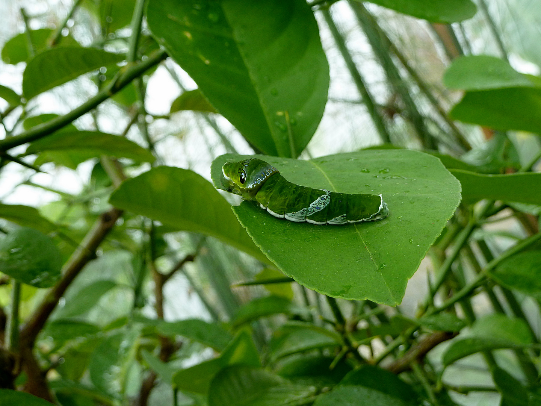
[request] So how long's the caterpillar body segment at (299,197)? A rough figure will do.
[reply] Approx. 46 millimeters
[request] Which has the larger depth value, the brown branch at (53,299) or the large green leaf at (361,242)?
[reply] The brown branch
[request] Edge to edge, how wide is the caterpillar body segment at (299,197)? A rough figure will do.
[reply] Approx. 9 millimeters
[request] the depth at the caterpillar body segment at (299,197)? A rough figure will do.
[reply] Approx. 153 millimeters
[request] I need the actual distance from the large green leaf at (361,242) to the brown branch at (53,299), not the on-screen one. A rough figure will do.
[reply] Approx. 159 millimeters
